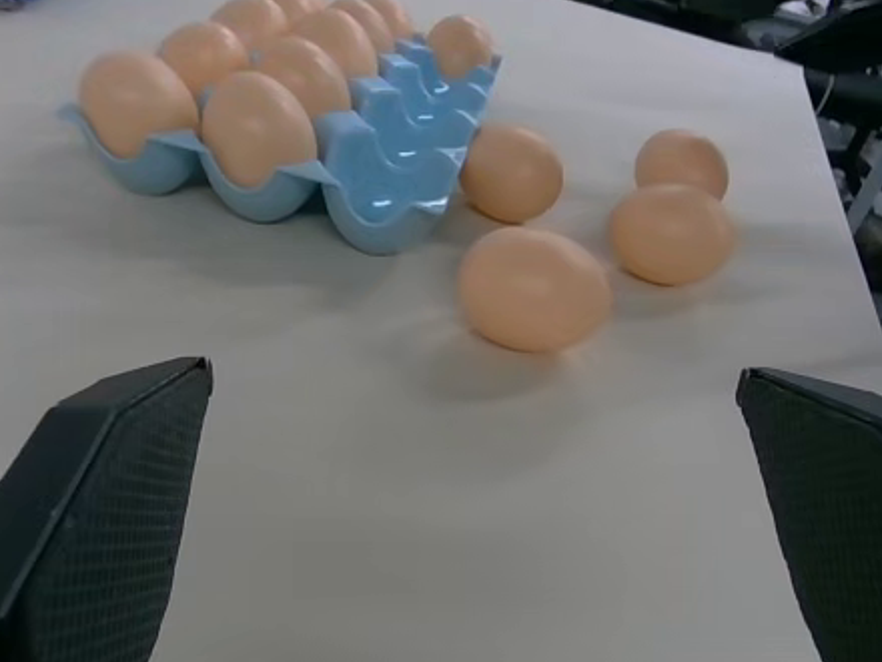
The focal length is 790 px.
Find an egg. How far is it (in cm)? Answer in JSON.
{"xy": [534, 293], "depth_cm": 24.0}
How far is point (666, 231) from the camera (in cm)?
30.1
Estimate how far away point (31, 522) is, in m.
0.062
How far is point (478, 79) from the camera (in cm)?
41.4
